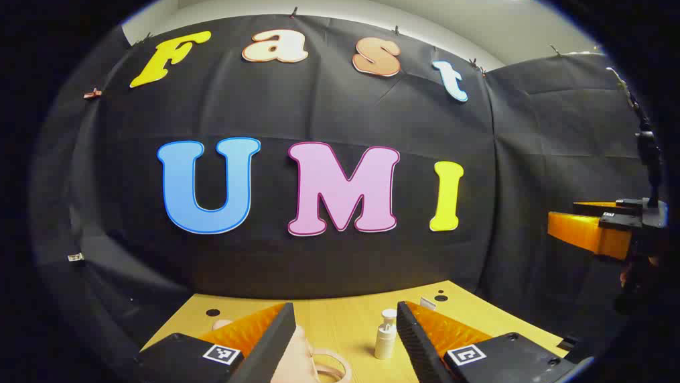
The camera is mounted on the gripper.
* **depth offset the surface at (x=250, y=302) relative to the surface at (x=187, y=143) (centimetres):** 13.0
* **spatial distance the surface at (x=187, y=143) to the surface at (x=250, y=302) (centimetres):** 64.0
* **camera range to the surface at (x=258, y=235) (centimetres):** 61.9
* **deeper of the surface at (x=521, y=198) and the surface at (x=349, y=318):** surface at (x=521, y=198)
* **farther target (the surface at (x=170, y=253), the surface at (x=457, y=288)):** surface at (x=457, y=288)
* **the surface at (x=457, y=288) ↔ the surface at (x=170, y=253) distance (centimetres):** 114.9
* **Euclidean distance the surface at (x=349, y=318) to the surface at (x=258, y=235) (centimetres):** 41.7
